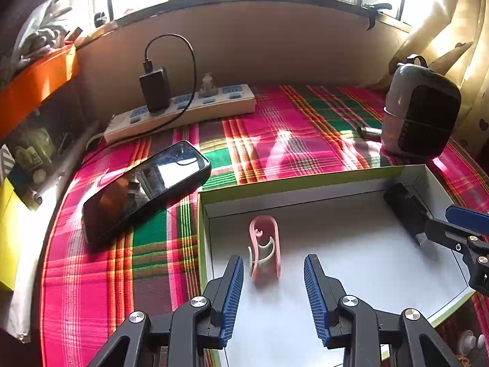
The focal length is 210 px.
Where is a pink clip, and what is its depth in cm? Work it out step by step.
Position in the image: (264, 227)
Edge pixels: (261, 215), (265, 271)
Apparent span = sqrt((265 - 261)^2 + (271 - 215)^2) = 56 px
Actual span: about 4.3 cm
Depth = focal length * actual span / apparent span = 210 * 4.3 / 56 = 16.1 cm
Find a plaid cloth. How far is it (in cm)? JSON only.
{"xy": [300, 130], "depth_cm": 28.1}
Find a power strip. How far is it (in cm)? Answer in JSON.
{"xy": [235, 99], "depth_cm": 29.0}
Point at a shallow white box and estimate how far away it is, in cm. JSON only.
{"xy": [338, 217], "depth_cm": 18.8}
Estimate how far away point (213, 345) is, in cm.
6.5
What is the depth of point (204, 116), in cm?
29.0
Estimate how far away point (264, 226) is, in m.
0.163
